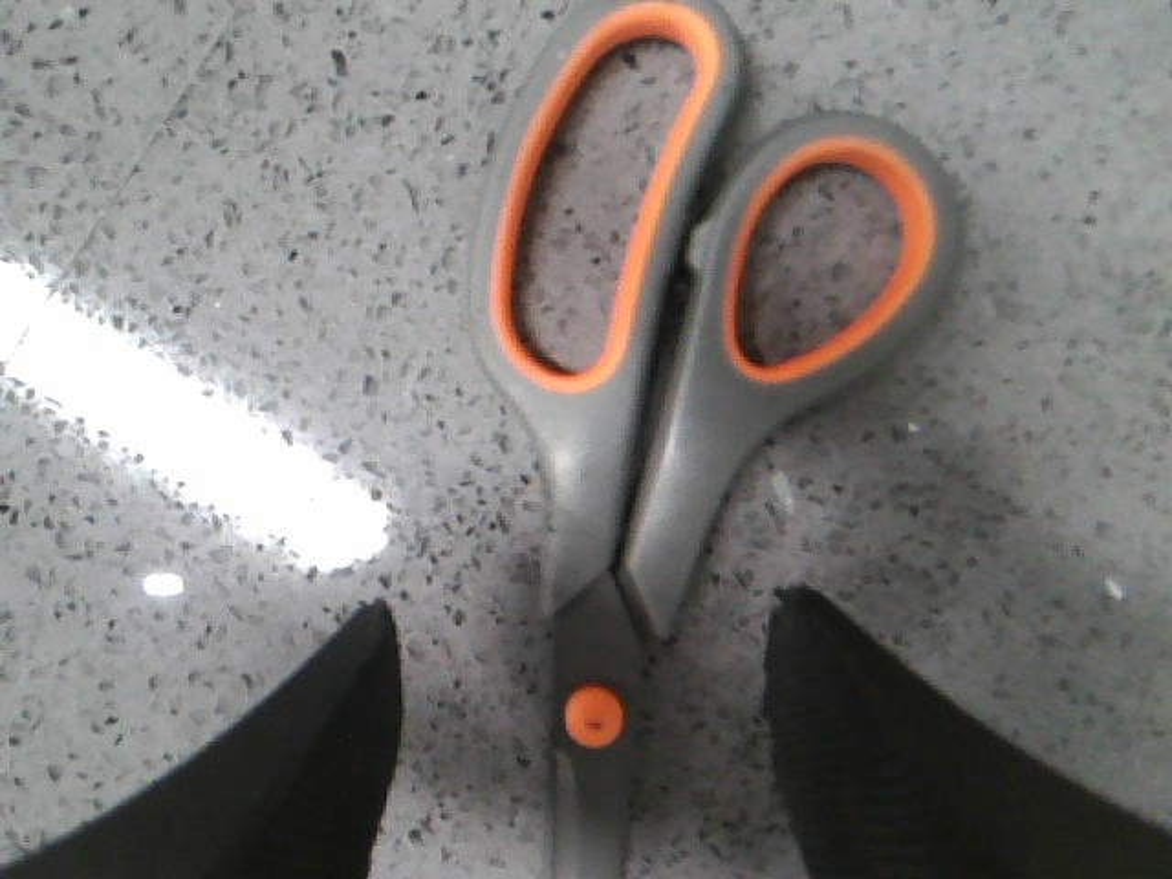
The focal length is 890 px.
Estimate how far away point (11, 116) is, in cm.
14.9
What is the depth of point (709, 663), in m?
0.16
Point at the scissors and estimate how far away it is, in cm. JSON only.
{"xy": [632, 513], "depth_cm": 15.0}
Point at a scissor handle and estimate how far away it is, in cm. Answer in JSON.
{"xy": [583, 412], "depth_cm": 14.6}
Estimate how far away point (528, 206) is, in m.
0.15
